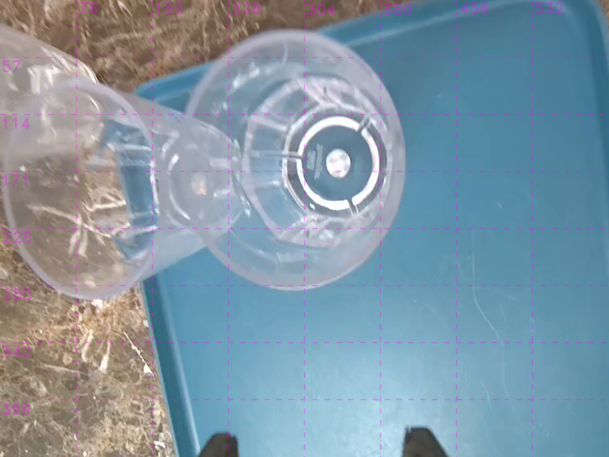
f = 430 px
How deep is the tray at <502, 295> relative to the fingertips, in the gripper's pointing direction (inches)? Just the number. 4.7
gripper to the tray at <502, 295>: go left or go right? right
